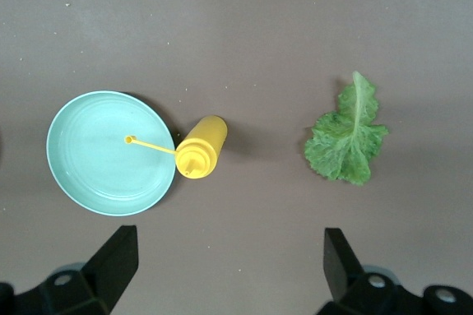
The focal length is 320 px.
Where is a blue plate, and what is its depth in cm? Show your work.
Location: (116, 178)
Edge pixels: (110, 91), (110, 215)
Span in pixels = 215 − 91 = 124 px
True span ≈ 19.6 cm
Depth = focal length × true span ÷ span in pixels = 320 × 19.6 ÷ 124 = 50.6 cm
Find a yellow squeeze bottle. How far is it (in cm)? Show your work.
Location: (198, 150)
Edge pixels: (185, 138), (218, 154)
Span in pixels = √((218 − 185)² + (154 − 138)²) = 37 px
True span ≈ 4.2 cm
Depth = focal length × true span ÷ span in pixels = 320 × 4.2 ÷ 37 = 36.3 cm
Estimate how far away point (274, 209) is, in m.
0.52
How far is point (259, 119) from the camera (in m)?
0.49
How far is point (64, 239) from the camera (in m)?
0.54
